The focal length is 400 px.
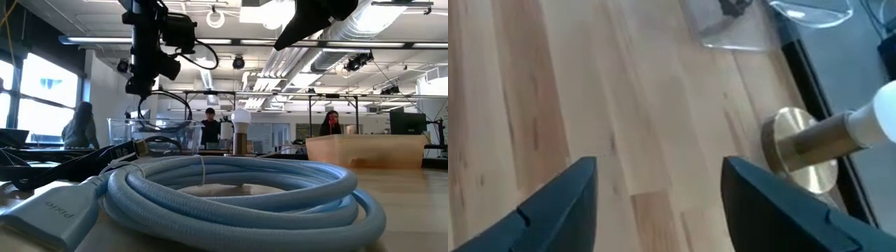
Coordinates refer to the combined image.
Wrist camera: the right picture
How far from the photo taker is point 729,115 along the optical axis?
431 mm

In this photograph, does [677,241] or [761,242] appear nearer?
[761,242]

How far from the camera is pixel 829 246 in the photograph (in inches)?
2.58

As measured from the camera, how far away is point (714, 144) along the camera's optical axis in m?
0.402

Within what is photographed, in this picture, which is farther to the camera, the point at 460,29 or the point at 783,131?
the point at 783,131

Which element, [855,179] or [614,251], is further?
[855,179]

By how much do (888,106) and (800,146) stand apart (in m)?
0.096

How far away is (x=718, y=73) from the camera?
0.446 metres

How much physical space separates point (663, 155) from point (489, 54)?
169 millimetres

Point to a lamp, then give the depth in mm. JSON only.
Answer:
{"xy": [869, 128], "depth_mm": 382}

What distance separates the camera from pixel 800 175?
0.433 meters

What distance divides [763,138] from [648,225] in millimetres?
177

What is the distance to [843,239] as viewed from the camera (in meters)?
0.068

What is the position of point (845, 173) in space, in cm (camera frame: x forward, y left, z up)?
(48.7, -19.6, -5.3)

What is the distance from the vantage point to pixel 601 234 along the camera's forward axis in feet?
0.983

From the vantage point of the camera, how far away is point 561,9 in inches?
13.92

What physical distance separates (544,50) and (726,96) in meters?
0.200

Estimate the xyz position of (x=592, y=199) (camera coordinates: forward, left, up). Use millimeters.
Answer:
(93, 18, -17)
